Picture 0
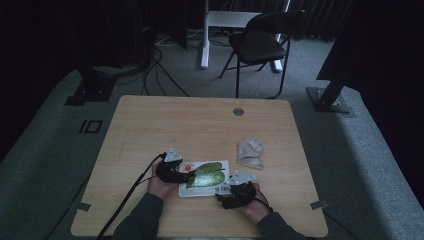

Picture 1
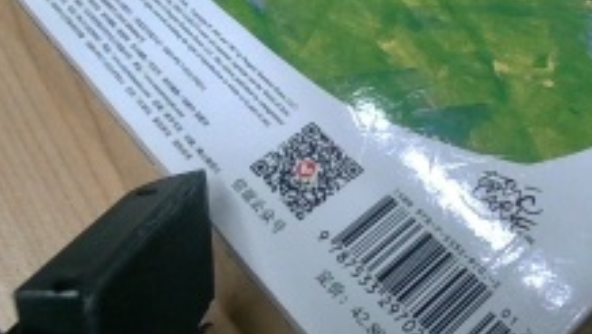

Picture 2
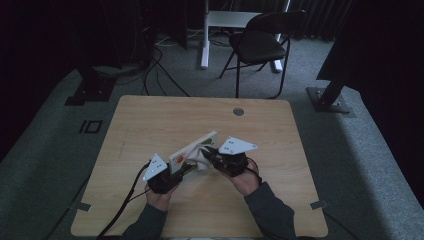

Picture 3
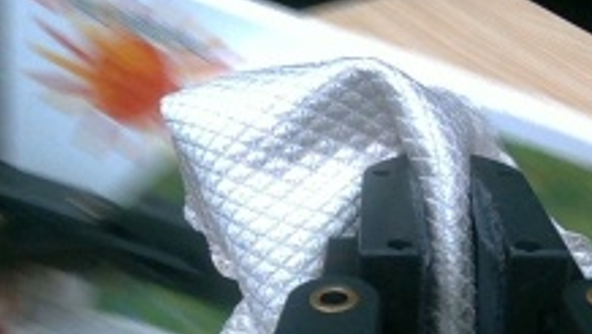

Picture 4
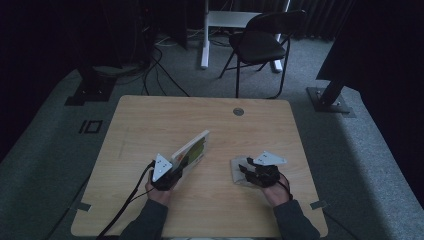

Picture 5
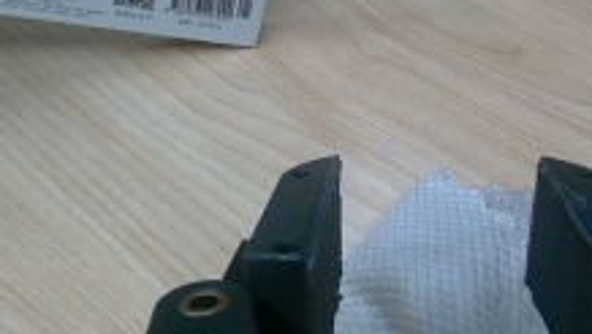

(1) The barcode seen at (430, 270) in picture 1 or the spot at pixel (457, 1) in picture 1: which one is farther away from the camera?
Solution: The spot at pixel (457, 1) in picture 1
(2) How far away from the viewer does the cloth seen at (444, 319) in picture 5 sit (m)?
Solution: 0.133 m
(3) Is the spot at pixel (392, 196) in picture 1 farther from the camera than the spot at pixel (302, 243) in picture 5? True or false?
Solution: True
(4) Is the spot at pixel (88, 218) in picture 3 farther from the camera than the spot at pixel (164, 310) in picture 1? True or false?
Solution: True
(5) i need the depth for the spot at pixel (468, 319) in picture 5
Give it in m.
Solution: 0.132 m
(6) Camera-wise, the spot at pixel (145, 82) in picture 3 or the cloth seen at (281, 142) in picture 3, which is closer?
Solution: The cloth seen at (281, 142) in picture 3
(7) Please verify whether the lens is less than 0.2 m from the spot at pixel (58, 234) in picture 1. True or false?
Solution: True
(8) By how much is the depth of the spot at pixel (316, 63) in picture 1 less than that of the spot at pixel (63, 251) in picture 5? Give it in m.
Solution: 0.082 m
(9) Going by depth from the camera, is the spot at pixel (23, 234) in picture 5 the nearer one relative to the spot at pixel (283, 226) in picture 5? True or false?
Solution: False
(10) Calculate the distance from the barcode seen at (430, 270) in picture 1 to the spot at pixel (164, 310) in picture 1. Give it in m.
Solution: 0.041 m
